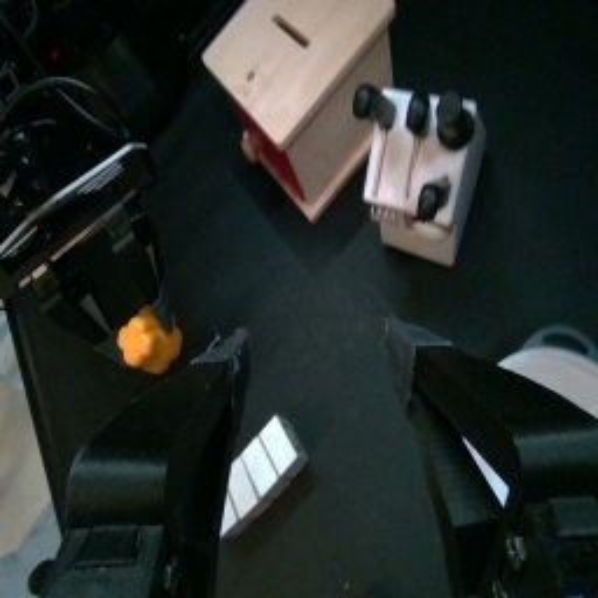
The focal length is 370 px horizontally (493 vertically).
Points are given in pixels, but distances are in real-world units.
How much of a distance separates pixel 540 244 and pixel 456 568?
30.5cm

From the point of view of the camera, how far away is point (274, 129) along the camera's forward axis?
1.066 feet

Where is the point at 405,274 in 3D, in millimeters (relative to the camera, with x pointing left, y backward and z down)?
(-103, -364, -17)

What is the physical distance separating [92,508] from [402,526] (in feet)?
0.951

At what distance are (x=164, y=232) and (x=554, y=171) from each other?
0.445 m

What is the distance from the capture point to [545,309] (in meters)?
0.315

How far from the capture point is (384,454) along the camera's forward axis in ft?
1.066

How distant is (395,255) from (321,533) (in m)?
0.210

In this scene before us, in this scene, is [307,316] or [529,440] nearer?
[529,440]

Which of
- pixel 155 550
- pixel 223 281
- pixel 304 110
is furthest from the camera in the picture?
pixel 223 281

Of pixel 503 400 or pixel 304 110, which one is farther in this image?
pixel 304 110

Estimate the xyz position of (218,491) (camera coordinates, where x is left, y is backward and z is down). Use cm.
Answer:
(2.4, -10.8, 4.3)

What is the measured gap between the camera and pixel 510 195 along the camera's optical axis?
1.160ft

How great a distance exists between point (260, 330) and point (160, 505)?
32.9 centimetres

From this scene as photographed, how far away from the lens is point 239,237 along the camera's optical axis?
44.1 cm

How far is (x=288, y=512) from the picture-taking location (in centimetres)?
33.6

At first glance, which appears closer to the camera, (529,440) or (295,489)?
(529,440)

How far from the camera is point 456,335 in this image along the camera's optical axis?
33.1 centimetres

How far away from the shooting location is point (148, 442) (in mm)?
77

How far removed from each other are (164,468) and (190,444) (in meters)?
0.012

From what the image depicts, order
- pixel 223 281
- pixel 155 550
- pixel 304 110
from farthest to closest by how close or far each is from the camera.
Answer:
pixel 223 281
pixel 304 110
pixel 155 550

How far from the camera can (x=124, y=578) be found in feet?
0.212

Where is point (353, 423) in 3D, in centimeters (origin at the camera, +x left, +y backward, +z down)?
(-4.9, -34.1, 8.8)
